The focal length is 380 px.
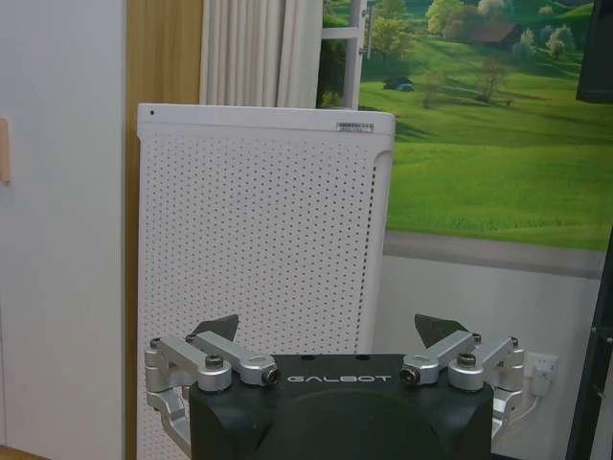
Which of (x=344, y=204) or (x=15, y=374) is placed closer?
(x=344, y=204)

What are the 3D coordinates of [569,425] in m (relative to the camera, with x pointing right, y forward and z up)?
(0.829, 1.178, -0.603)

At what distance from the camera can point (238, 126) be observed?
77.1cm

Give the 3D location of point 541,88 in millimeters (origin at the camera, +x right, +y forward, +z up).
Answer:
(678, 1078, 420)

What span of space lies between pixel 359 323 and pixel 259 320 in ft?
0.71

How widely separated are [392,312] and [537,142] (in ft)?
2.25

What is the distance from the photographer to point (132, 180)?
906 millimetres

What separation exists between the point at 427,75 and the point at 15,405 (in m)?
1.55

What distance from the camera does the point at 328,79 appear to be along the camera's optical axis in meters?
1.22

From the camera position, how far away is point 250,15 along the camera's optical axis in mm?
1102

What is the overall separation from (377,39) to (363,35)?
4.7 centimetres

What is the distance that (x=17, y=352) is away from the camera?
3.423 ft

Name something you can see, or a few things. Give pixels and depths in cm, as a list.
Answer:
- white appliance (263, 278): 80.4 cm

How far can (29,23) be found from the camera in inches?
34.99

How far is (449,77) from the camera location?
1135mm

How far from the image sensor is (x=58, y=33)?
2.865 ft

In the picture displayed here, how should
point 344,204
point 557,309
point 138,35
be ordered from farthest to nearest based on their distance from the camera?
point 557,309
point 138,35
point 344,204

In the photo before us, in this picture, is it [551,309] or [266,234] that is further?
[551,309]
